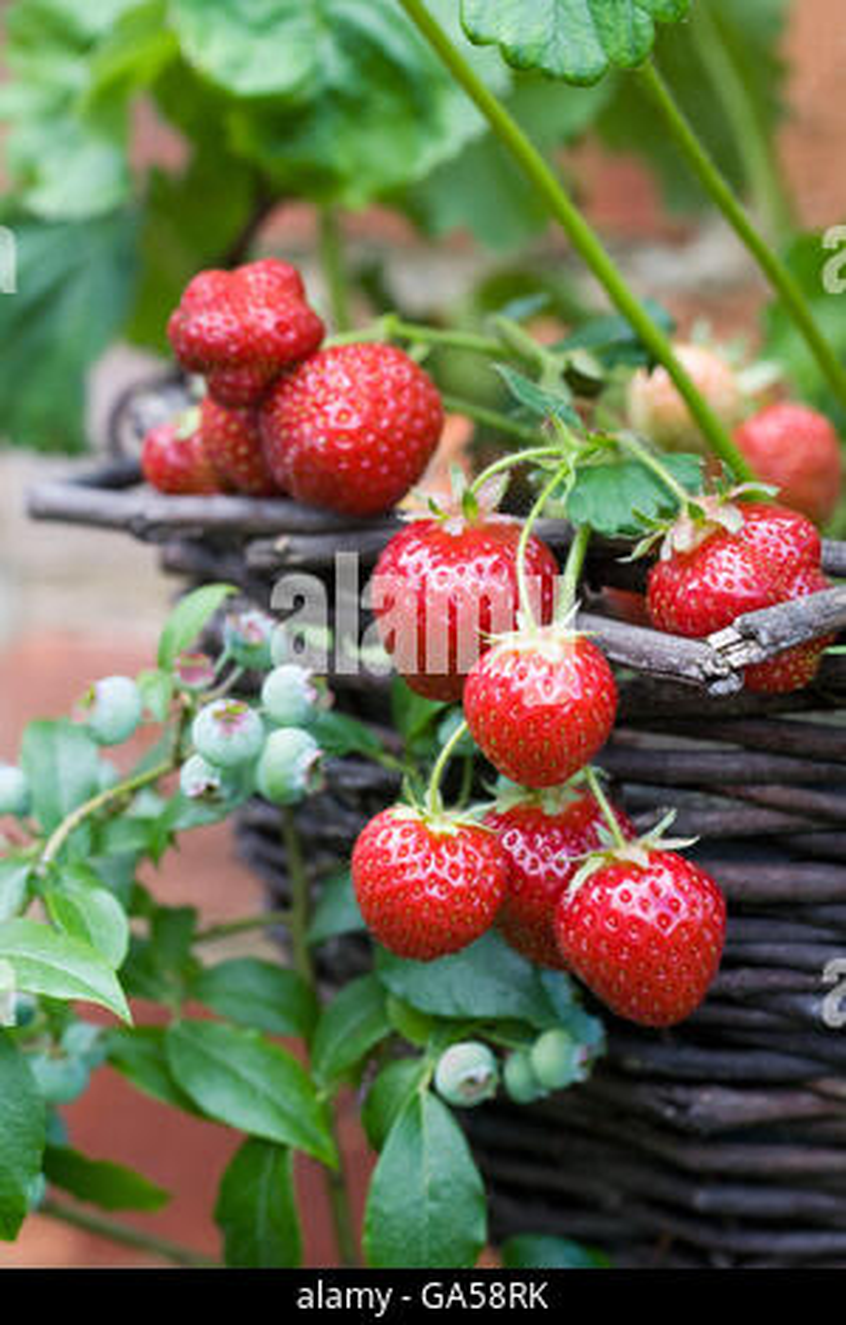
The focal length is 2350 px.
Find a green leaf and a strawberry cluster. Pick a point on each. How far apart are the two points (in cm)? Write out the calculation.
Green leaf: pixel (469, 982), depth ≈ 45.6 cm
Strawberry cluster: pixel (289, 401), depth ≈ 46.7 cm
Difference in the image plane ≈ 11.9 cm
Depth difference = 46.7 - 45.6 = 1.1 cm
Distance = sqrt(difference in the image plane^2 + depth difference^2) = sqrt(11.9^2 + 1.1^2) = 12.0 cm
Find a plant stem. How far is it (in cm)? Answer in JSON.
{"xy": [311, 979], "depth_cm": 50.7}
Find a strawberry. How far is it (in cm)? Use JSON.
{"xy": [455, 596], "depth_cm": 41.9}
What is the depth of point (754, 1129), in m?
0.46
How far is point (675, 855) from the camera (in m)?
0.41
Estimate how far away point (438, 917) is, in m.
0.41
